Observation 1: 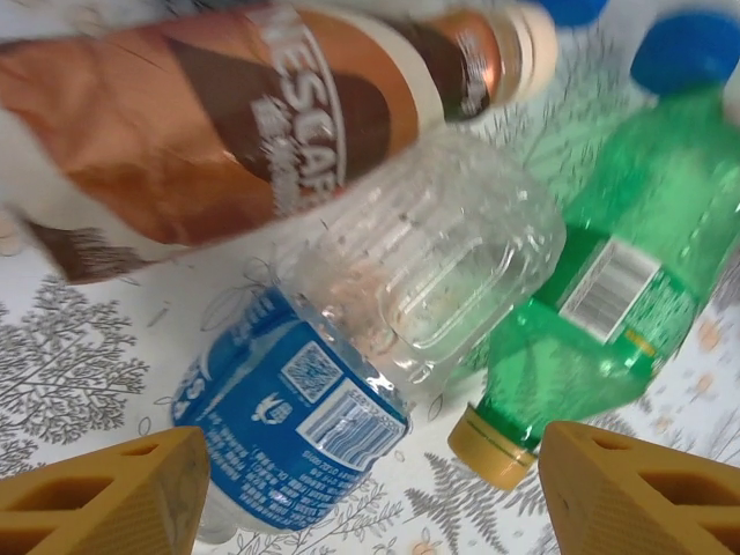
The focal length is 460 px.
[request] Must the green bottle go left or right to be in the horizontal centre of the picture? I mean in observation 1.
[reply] left
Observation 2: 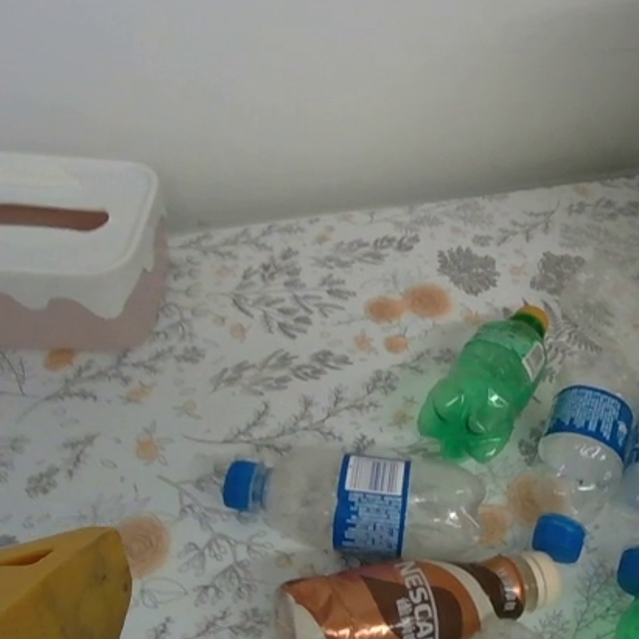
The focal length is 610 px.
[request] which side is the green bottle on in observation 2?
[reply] right
